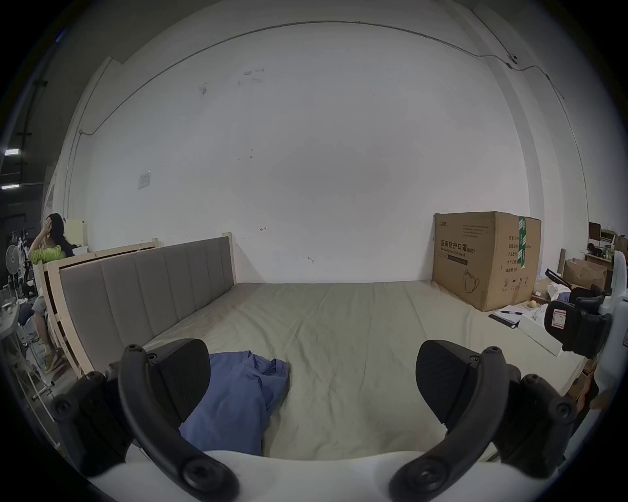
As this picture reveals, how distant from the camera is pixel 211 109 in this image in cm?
116.7

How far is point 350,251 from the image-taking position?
1267 millimetres

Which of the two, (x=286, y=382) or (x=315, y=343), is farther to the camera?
(x=315, y=343)

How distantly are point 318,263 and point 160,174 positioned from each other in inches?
67.97

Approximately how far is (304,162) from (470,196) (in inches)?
53.10

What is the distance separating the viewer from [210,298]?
3.202 feet

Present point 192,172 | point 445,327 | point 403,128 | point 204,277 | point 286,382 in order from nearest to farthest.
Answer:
1. point 286,382
2. point 445,327
3. point 204,277
4. point 403,128
5. point 192,172

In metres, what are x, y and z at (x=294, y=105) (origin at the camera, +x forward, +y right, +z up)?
(1.131, -0.152, 1.123)

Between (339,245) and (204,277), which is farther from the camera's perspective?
(339,245)

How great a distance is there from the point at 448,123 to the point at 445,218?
0.871 metres

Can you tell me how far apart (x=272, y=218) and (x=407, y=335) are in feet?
3.550

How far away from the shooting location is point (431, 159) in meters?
1.111

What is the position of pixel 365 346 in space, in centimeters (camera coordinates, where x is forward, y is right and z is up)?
(56.3, 17.2, -32.3)

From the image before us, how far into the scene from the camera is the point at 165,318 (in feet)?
2.011

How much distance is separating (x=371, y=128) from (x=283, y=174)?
72.9 cm

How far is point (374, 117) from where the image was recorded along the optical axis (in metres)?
1.103

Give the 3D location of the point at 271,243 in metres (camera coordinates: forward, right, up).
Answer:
(1.301, -0.307, 0.059)

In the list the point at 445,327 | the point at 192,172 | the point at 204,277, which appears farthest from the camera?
the point at 192,172

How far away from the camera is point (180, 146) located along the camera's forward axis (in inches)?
48.60

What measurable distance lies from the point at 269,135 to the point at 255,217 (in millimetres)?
633

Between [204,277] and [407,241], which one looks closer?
[204,277]

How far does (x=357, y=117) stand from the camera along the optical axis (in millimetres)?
1115

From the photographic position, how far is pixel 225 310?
0.852 metres
